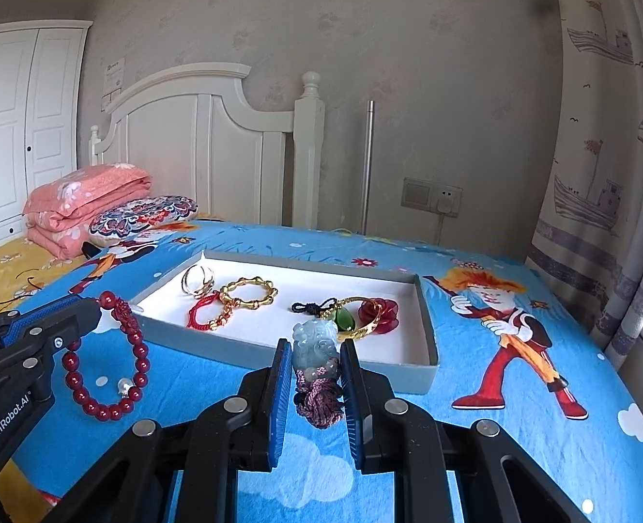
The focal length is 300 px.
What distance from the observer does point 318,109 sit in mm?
831

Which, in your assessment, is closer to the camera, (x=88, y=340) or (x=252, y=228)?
(x=88, y=340)

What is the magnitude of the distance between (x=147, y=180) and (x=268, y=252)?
3.511 feet

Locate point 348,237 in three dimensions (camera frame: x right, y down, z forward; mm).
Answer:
(53, -47, 581)

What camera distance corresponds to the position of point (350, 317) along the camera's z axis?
298 millimetres

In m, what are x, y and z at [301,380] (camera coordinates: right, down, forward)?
(-0.007, 0.046, 0.109)

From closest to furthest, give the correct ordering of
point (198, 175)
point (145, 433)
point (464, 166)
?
point (145, 433), point (464, 166), point (198, 175)

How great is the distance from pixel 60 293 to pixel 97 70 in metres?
2.023

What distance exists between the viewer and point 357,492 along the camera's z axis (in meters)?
0.139

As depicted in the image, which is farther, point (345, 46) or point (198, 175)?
point (198, 175)

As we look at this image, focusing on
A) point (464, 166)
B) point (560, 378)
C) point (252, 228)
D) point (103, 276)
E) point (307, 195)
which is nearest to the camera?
point (560, 378)

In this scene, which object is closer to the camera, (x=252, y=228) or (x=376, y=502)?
(x=376, y=502)

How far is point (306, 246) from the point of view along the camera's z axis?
20.71 inches

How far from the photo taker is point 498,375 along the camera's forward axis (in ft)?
0.773

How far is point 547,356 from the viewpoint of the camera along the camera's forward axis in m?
0.256

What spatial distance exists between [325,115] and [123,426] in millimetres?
937

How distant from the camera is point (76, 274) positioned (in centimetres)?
37.5

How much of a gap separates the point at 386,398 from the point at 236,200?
1.060 m

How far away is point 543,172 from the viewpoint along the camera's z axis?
2.182 feet

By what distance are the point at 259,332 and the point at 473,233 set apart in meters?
0.755

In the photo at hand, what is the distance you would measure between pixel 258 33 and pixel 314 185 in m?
0.651

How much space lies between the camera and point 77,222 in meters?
0.864

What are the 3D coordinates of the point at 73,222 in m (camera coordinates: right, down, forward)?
(-0.951, -0.165, 0.850)
